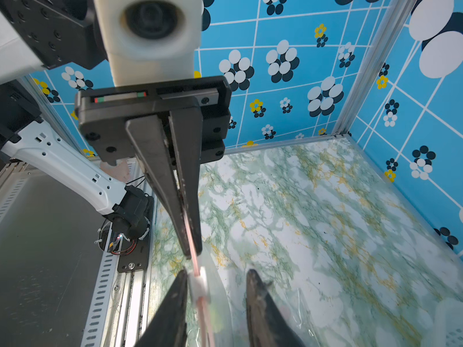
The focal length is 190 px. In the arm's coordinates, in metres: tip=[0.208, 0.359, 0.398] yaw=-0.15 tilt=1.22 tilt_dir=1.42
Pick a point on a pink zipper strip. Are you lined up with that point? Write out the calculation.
Pink zipper strip: at (191, 246)
Spot straight below the gripper: (213, 345)
Error right in the picture: about -0.013 m
Error up in the picture: about 0.017 m
Picture right, in the arm's axes = (cos(yaw), sin(yaw)) = (cos(-0.15), sin(-0.15)) = (0.989, -0.149)
Picture up, in the arm's axes = (-sin(yaw), cos(yaw)) = (0.149, 0.989)
Move = error right * picture right + error up * picture up = -0.013 * (0.989, -0.149) + 0.017 * (0.149, 0.989) = (-0.010, 0.019) m
Target = tip + move = (0.208, 0.359) + (-0.010, 0.019) = (0.198, 0.378) m
Distance to move = sqrt((-0.010)^2 + 0.019^2) = 0.021 m
Lined up (within 0.02 m)? 0.021 >= 0.02, so no
